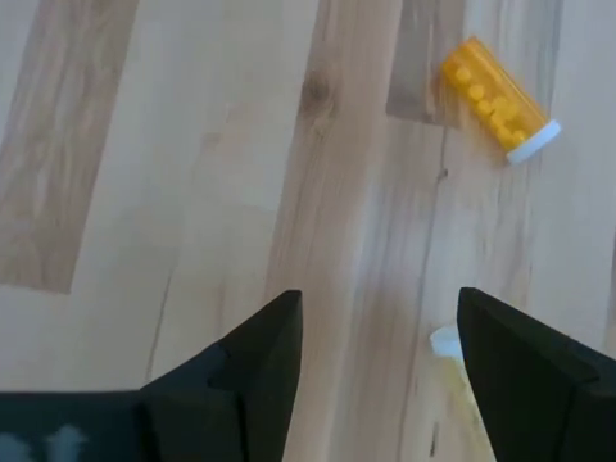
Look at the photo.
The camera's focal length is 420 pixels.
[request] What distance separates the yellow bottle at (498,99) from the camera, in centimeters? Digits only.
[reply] 20.1
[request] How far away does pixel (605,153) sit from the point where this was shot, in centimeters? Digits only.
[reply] 21.5
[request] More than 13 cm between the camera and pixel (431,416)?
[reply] Yep
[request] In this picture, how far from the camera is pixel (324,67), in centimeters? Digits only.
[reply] 21.4
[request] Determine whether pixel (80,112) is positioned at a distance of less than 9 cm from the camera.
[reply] Nope
